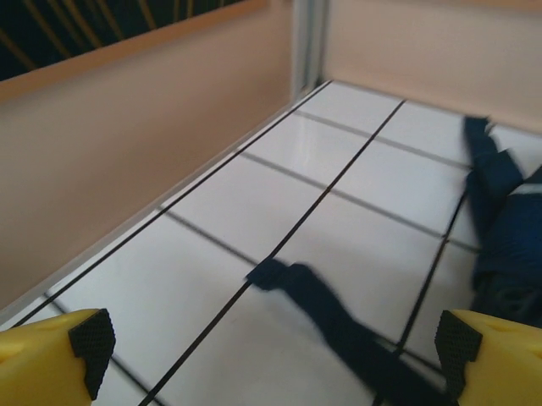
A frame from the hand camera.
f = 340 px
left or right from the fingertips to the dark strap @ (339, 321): Right.
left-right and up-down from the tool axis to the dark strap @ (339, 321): 1.6 inches right and 3.2 inches down.
